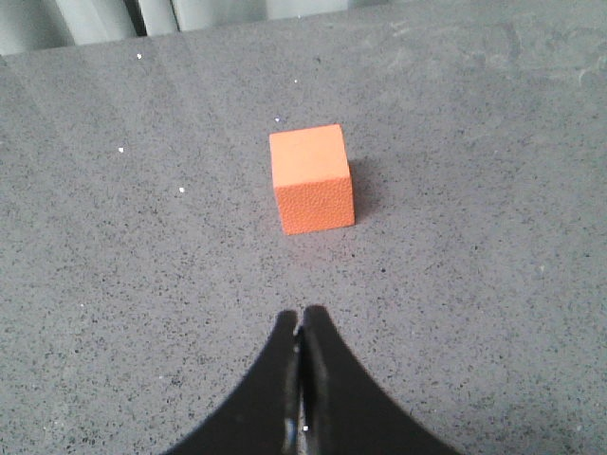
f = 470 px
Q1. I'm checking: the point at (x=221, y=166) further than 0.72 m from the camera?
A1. No

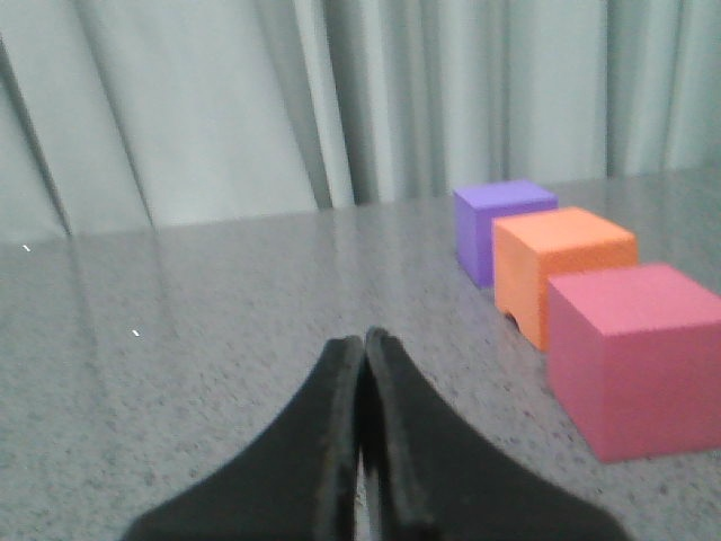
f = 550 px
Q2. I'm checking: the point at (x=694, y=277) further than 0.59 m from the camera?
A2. No

